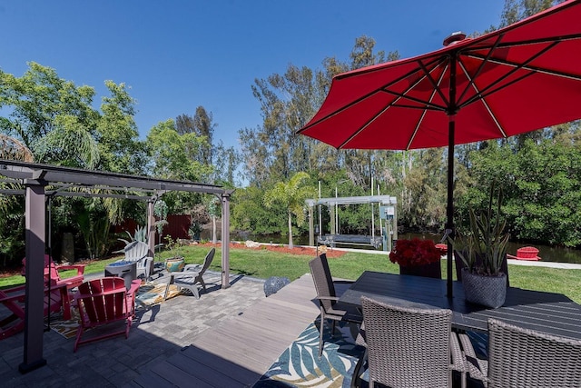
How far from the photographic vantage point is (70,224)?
9.55 metres

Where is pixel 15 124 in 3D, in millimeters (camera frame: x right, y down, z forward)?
(-10036, -2555, 9398)

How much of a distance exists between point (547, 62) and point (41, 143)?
12.7 m

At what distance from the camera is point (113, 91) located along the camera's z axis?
37.9ft

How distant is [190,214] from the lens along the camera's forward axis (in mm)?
14367

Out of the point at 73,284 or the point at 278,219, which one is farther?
the point at 278,219

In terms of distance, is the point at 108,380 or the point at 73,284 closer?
the point at 108,380

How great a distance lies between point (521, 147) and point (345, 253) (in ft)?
44.7

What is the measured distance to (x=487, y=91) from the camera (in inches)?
88.2

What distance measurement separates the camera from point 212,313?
4262mm

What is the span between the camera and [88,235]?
9.50m

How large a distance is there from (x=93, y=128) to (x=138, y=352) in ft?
36.5

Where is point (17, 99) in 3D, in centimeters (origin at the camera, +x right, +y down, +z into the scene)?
(-1013, -350, 955)

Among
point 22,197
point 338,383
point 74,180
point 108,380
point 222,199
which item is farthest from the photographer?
point 22,197

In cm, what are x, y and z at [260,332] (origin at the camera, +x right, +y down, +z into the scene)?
(-36, 162, 303)

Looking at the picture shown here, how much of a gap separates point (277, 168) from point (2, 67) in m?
18.1

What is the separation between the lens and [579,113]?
252 cm

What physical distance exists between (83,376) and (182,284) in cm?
224

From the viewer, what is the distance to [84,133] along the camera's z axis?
9305 millimetres

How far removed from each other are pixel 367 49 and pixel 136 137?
1680cm

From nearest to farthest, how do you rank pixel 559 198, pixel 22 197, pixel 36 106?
pixel 22 197 < pixel 36 106 < pixel 559 198

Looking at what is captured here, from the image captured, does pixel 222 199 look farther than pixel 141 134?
No

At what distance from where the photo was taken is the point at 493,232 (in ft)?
6.46
